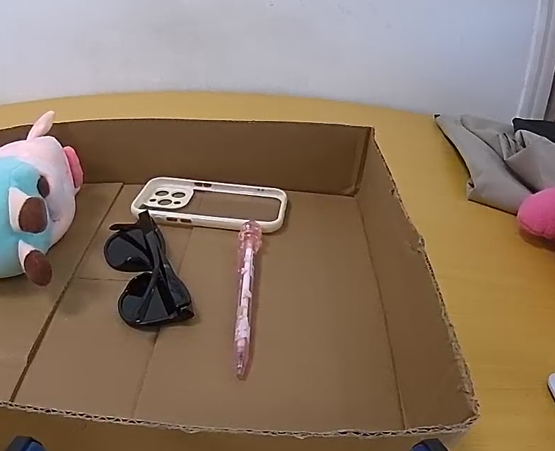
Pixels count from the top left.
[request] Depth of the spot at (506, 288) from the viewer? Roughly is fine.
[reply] 38 centimeters.
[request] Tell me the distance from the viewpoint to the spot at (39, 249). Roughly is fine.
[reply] 29 centimeters.
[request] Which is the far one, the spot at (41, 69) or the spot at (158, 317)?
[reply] The spot at (41, 69).
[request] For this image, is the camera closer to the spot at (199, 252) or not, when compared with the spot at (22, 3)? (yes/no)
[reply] Yes.
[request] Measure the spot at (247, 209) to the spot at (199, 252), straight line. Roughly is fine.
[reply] 8 centimeters.
